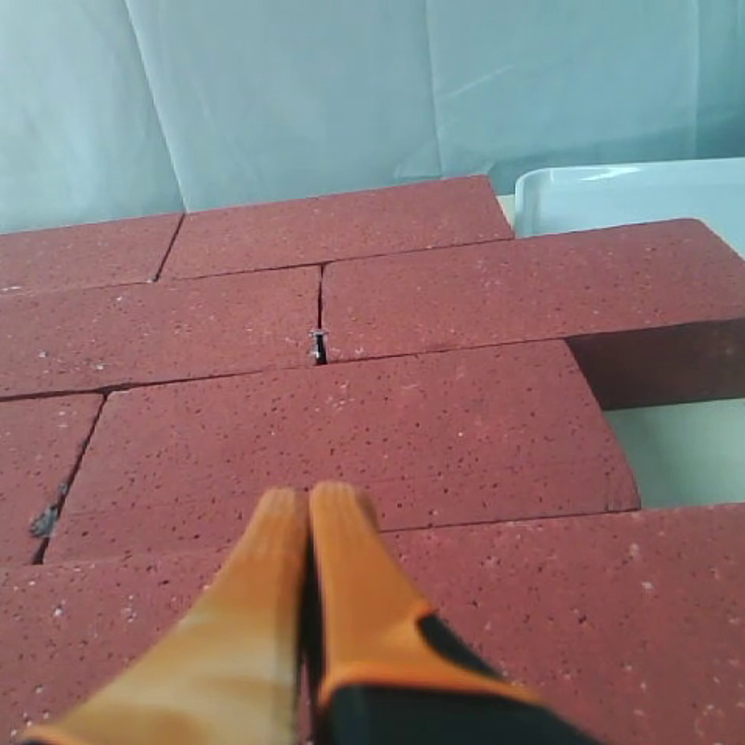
the bricks at (x=334, y=427) L/R of the gripper: right
fingers to the bricks at (x=334, y=427) forward along the gripper's axis (mm): 218
